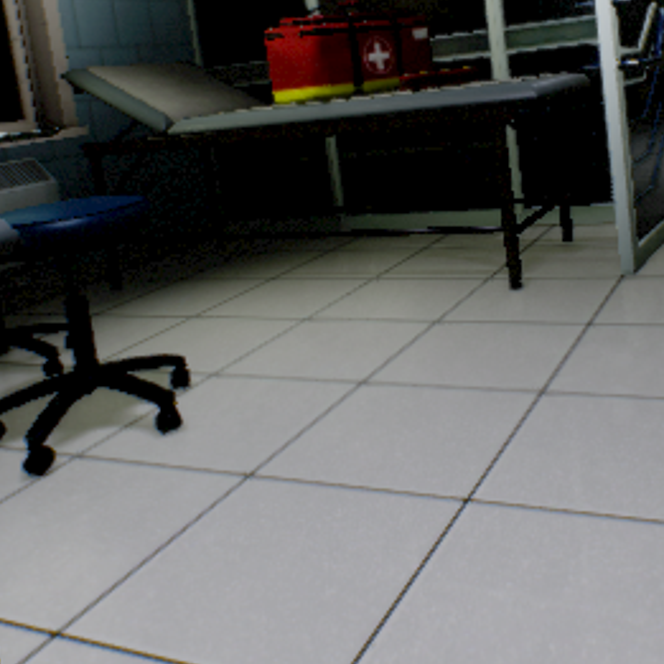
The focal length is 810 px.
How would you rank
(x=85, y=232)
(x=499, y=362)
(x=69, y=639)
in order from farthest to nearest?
(x=499, y=362)
(x=85, y=232)
(x=69, y=639)

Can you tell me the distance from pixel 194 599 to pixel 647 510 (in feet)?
2.55

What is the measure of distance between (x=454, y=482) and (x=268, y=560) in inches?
15.0

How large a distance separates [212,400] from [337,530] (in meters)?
0.82

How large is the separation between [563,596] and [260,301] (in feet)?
6.97

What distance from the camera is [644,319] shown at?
2.36 meters

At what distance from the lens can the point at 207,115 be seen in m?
3.46

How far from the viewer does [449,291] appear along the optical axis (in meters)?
2.98

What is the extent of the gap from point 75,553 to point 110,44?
303 centimetres

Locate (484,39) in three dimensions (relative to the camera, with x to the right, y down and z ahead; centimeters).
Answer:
(74, -141, 368)

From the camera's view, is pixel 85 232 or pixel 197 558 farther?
pixel 85 232

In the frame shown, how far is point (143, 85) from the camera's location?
364 cm

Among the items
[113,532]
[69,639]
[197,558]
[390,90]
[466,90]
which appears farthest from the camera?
[390,90]

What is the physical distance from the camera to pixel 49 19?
3.70m

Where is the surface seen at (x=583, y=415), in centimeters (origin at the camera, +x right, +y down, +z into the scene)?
(57, 18, 184)

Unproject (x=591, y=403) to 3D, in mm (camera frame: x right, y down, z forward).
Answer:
(609, 155, 1897)

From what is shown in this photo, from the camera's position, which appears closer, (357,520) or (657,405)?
(357,520)

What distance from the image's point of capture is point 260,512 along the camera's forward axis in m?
1.71

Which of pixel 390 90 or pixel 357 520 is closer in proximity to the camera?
pixel 357 520

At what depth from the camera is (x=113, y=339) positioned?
10.1ft

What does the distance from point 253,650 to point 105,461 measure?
86 cm

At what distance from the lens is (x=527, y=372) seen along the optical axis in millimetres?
2132

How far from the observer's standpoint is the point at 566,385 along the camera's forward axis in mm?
2015
